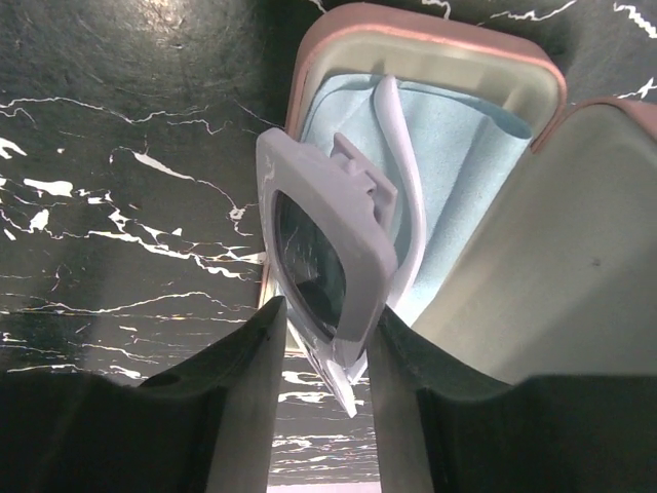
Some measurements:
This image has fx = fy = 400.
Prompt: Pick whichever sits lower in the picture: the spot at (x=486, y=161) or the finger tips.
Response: The finger tips.

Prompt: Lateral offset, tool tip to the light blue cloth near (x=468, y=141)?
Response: Right by 3.9 cm.

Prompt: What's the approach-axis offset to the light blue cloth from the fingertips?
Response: 1.1 cm.

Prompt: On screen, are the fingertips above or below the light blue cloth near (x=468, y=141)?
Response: Below.

